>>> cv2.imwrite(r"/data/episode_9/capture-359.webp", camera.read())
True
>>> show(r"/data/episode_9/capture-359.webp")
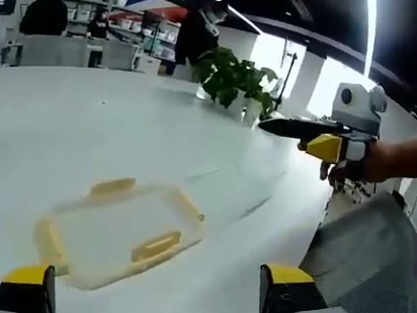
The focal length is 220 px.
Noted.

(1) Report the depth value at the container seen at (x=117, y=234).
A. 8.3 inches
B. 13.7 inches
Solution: A
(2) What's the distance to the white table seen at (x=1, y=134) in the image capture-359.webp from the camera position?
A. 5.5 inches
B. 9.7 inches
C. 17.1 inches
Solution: B
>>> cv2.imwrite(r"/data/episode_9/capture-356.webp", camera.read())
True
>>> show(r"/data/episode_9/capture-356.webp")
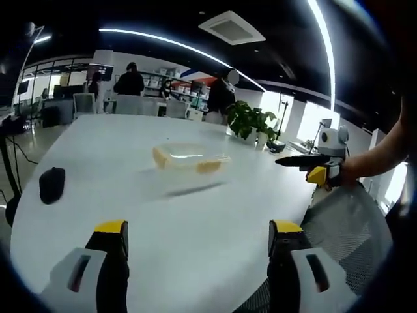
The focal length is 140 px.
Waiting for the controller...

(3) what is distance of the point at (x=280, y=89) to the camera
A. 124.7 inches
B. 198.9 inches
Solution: B
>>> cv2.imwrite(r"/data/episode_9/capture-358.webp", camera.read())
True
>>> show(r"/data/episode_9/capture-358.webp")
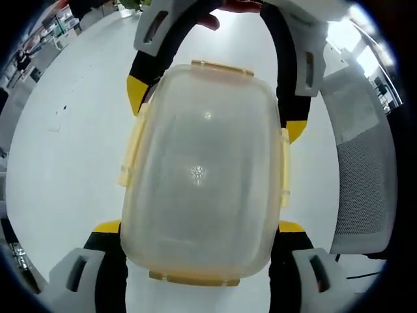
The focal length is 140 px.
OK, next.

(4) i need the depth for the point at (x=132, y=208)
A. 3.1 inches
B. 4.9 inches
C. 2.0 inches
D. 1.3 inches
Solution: A
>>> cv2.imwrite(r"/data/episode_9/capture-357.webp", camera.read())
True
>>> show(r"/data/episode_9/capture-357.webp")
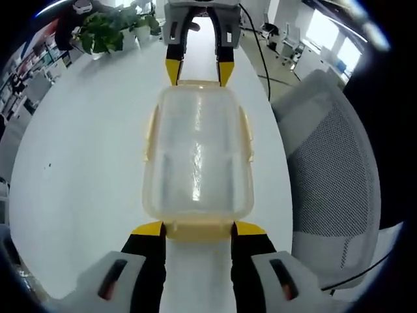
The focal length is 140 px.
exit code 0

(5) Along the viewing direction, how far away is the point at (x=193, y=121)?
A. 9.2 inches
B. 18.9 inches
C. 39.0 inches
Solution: A
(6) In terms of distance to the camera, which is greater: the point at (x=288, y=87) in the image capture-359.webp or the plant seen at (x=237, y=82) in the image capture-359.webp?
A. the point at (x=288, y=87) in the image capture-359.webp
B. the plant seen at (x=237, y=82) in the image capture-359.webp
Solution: A
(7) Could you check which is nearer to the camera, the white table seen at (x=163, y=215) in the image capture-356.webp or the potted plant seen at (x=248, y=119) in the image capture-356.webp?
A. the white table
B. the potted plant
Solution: A
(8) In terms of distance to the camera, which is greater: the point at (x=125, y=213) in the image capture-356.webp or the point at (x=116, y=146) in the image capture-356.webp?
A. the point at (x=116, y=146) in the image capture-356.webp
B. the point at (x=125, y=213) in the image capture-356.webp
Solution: A
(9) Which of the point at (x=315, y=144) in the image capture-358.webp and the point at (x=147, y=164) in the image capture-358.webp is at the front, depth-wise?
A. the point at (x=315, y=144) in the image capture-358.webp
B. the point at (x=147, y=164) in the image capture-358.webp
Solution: B
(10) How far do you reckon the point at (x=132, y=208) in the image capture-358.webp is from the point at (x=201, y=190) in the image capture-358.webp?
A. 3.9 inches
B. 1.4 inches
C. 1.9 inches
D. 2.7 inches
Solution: C
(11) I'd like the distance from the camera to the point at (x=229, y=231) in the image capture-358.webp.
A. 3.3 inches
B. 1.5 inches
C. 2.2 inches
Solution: A
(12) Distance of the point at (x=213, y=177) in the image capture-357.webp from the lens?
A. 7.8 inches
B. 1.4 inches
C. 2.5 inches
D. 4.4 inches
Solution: A
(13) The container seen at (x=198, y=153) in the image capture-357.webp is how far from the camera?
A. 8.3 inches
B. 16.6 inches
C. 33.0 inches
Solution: A
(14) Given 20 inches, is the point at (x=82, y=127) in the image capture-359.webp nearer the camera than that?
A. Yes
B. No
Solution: A
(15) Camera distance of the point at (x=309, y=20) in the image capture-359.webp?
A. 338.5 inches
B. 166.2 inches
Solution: B
